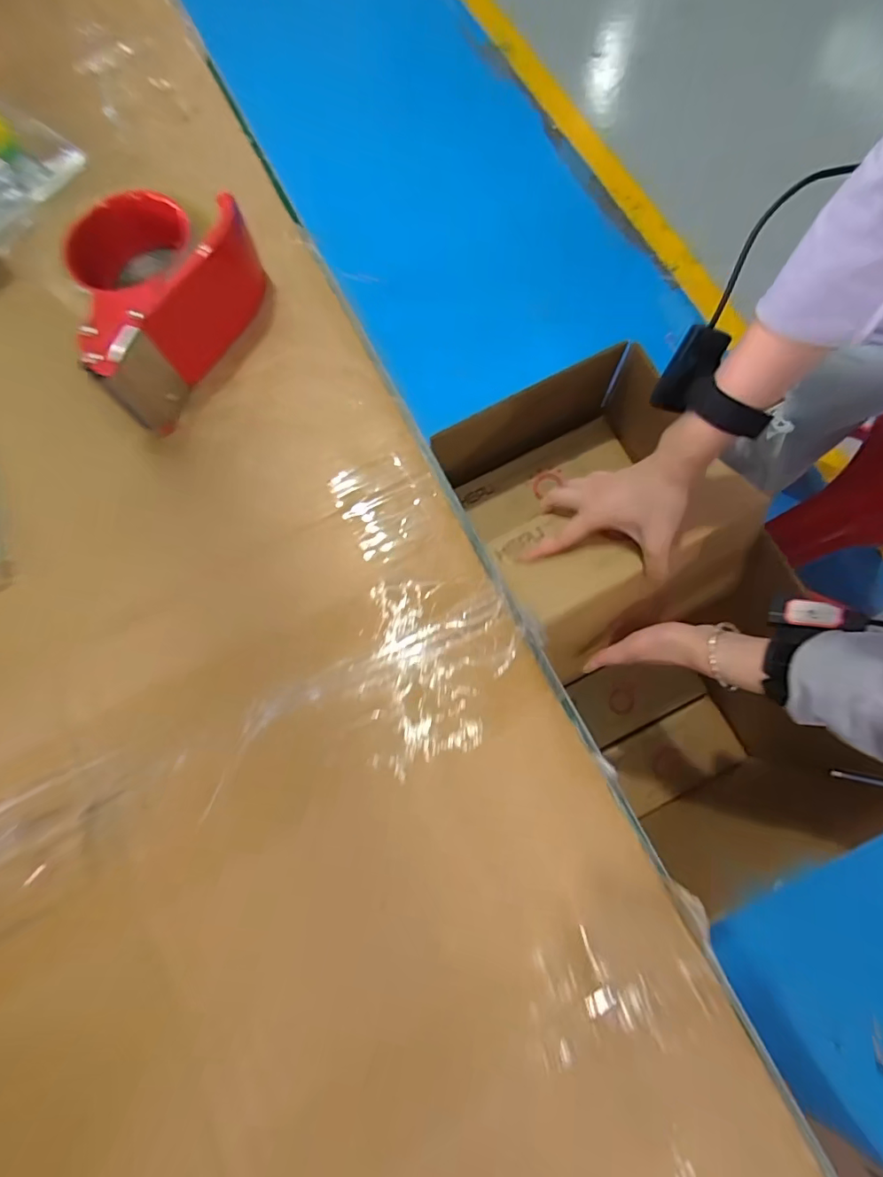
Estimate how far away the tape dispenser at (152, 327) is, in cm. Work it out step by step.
Edge pixels: (158, 193), (160, 434)
Physical size ≈ 15.4 cm
Size in pixels = √((160 - 158)² + (434 - 193)²) = 241 px
Focal length ≈ 490 px
Distance from the camera = focal length × physical size / size in pixels = 490 × 15.4 / 241 = 31.3 cm
